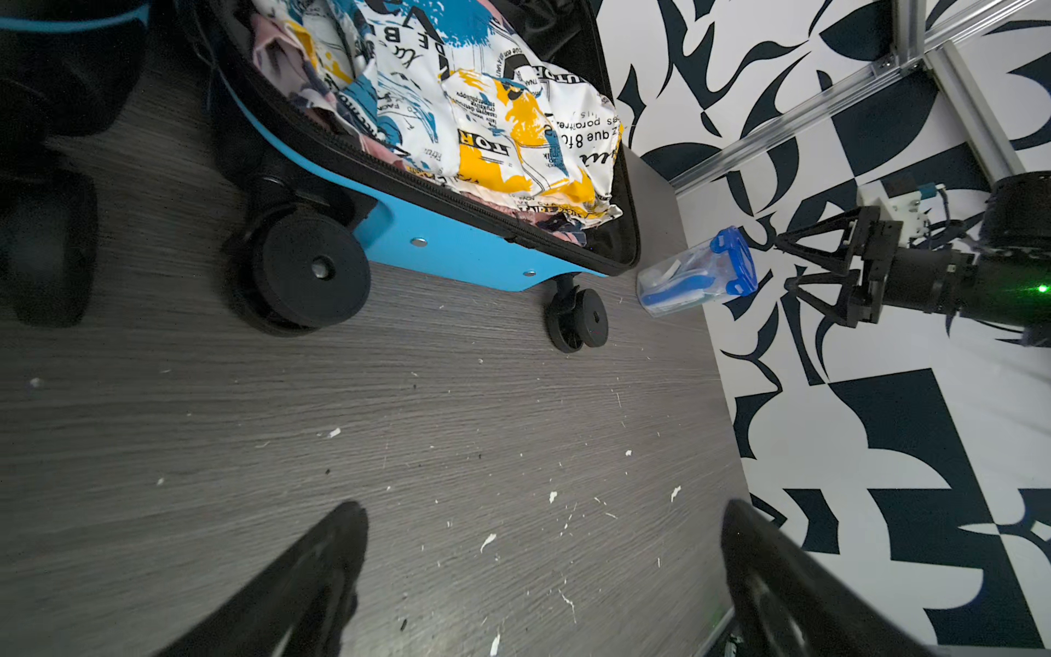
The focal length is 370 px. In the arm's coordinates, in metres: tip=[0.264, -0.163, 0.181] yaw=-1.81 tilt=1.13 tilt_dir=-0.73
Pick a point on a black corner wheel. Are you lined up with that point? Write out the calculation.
Black corner wheel: at (575, 316)
Going straight down, the gripper lands at: (313, 523)
Gap right in the image ≈ 0.186 m
Gap up in the image ≈ 0.168 m
Image right, in the arm's axes = (cos(yaw), sin(yaw)) = (cos(-1.81), sin(-1.81)) = (-0.237, -0.972)
Image up, in the arm's axes = (-sin(yaw), cos(yaw)) = (0.972, -0.237)
Move = gap right × image right + gap up × image up = 0.186 × (-0.237, -0.972) + 0.168 × (0.972, -0.237) = (0.119, -0.221) m
Goal = tip + move = (0.264, -0.163) + (0.119, -0.221) = (0.383, -0.384) m
Length of the move = √(0.119² + (-0.221)²) = 0.251 m
Lined up (within 0.02 m)? 0.251 ≥ 0.02, so no
